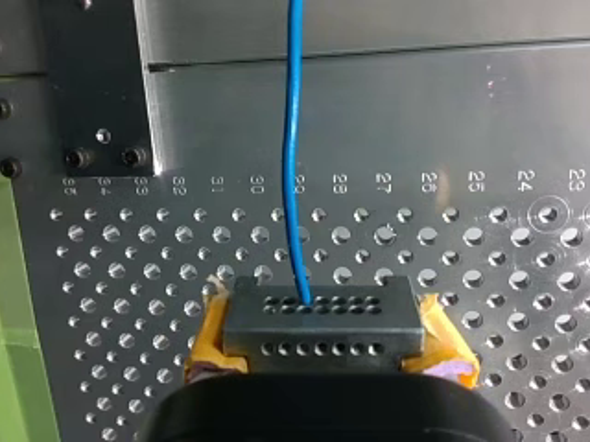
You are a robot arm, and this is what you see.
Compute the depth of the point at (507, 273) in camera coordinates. Roughly 0.246 metres
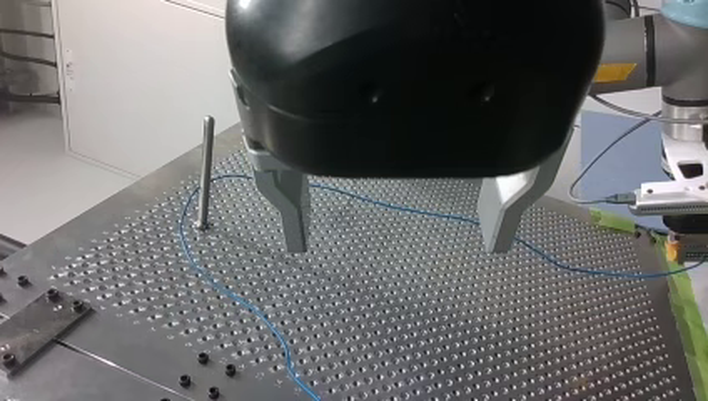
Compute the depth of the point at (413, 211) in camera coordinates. Roughly 0.829 metres
